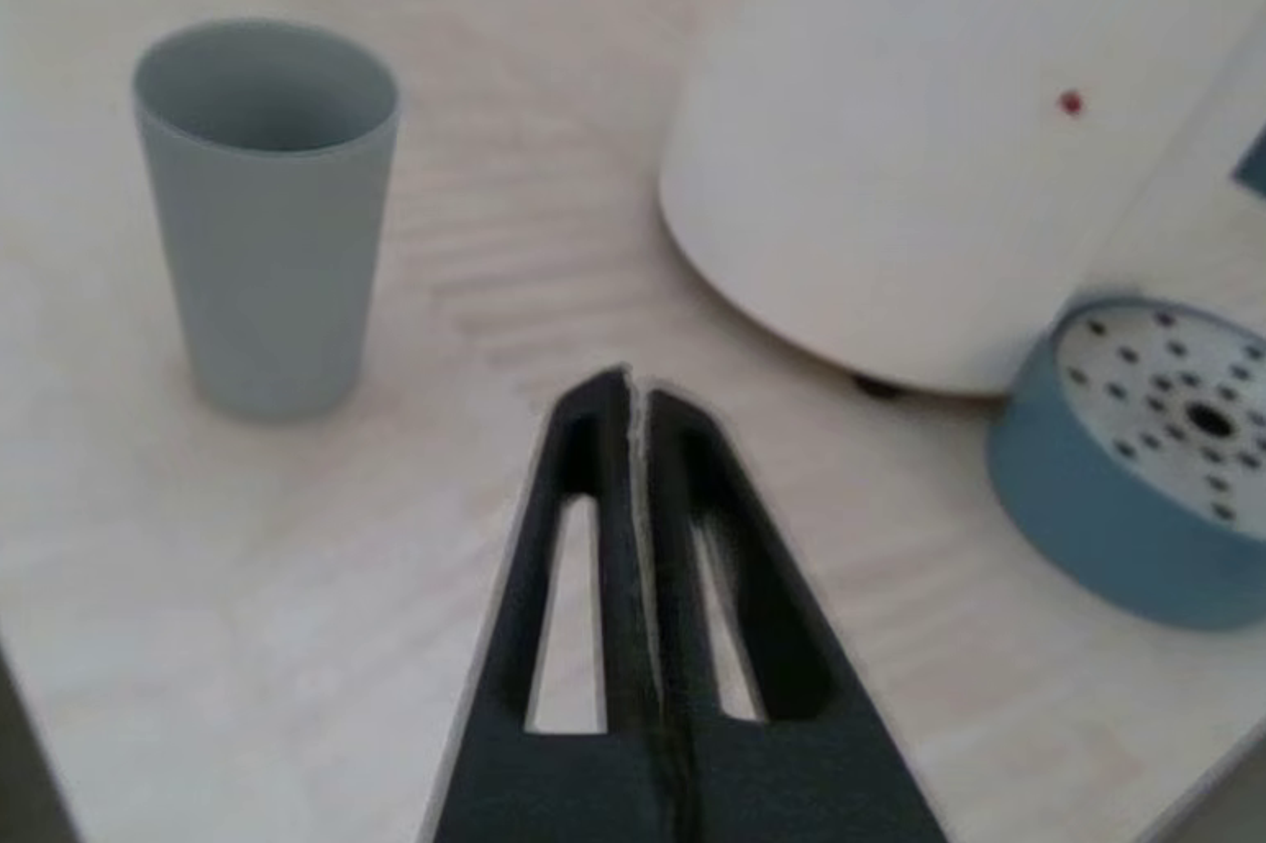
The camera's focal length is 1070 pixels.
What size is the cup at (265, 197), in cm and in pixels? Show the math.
Physical size: about 12.9 cm
Edges: (265, 20), (265, 422)
Size in the image = 422 - 20 = 402 px
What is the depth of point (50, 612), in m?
0.309
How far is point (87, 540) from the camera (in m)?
0.328
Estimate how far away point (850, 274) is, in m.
0.393
